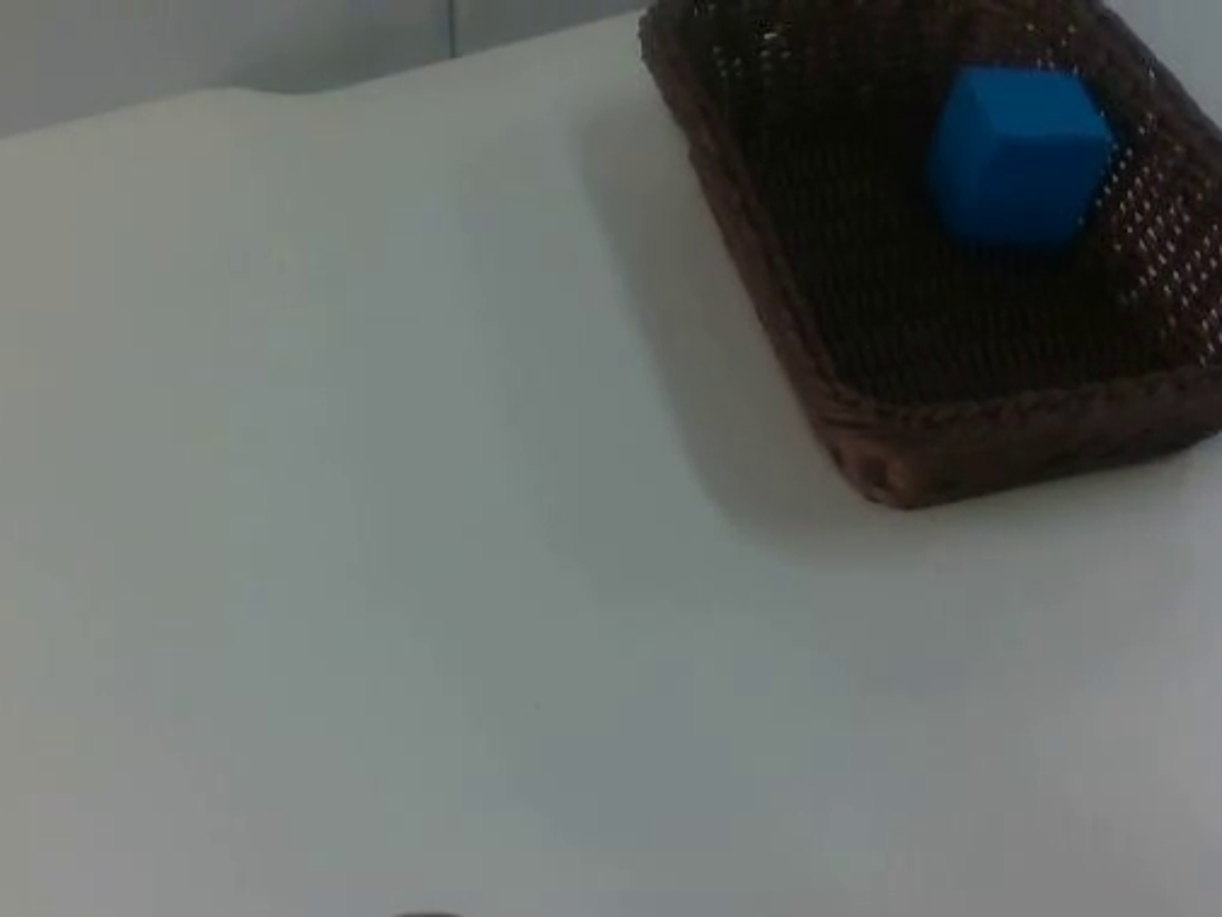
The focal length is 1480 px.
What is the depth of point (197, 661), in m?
0.501
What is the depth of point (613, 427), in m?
0.571
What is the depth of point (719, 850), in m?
0.450
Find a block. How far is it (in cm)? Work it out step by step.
Pixel: (1017, 158)
Edge pixels: (932, 147), (1110, 169)
Apparent size = sqrt((1110 - 932)^2 + (169 - 147)^2) = 179 px
Physical size ≈ 7.0 cm
Depth = focal length * physical size / apparent size = 1480 * 7.0 / 179 = 57.9 cm
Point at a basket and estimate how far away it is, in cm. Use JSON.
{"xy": [947, 463], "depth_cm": 48.9}
